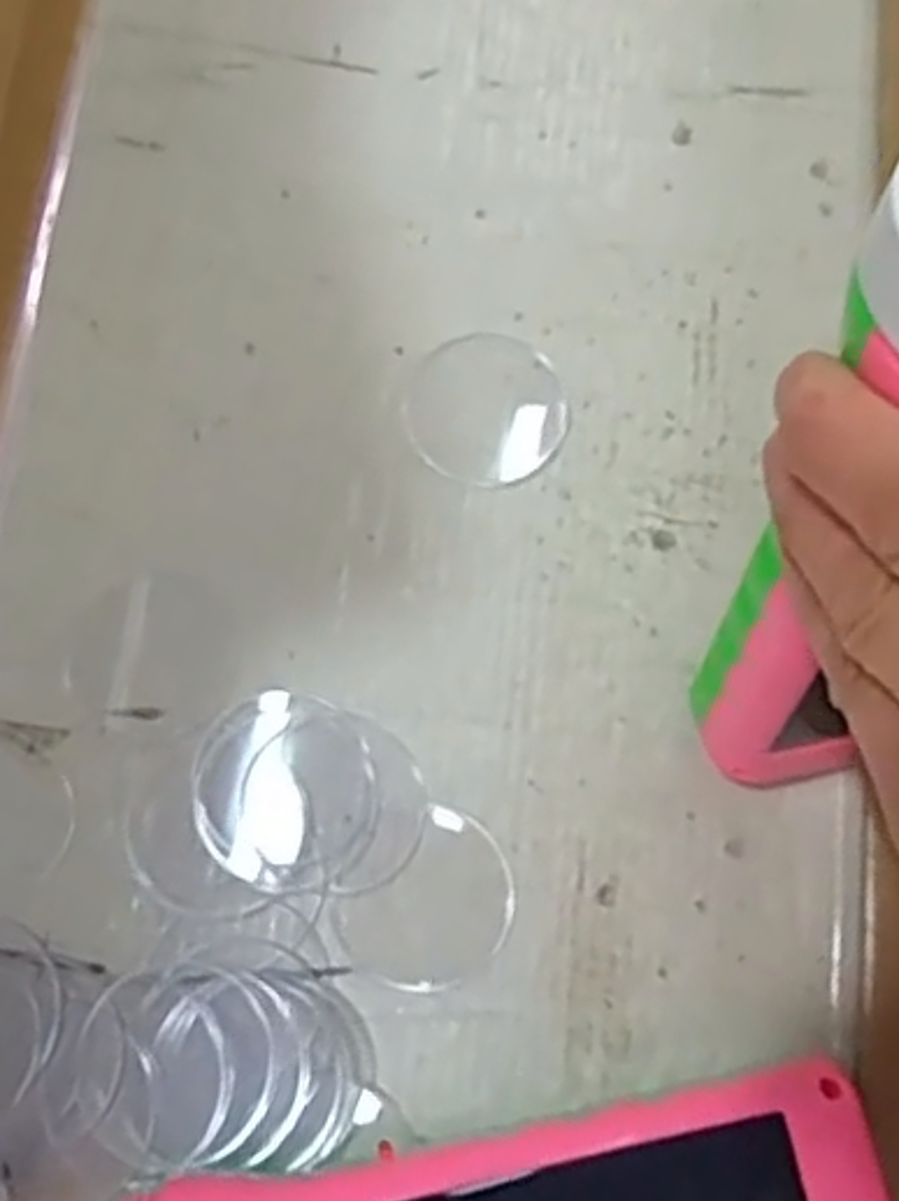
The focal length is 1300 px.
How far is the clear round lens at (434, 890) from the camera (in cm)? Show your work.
Edge pixels: (349, 974), (492, 835)
Actual size ≈ 4.8 cm
Size in the image = sqrt((492 - 349)^2 + (974 - 835)^2) = 199 px
Depth = focal length * actual size / size in the image = 1300 * 4.8 / 199 = 31.4 cm
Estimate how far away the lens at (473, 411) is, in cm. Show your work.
Edge pixels: (397, 408), (569, 408)
Actual size ≈ 4.6 cm
Size in the image = 569 - 397 = 172 px
Depth = focal length * actual size / size in the image = 1300 * 4.6 / 172 = 34.8 cm
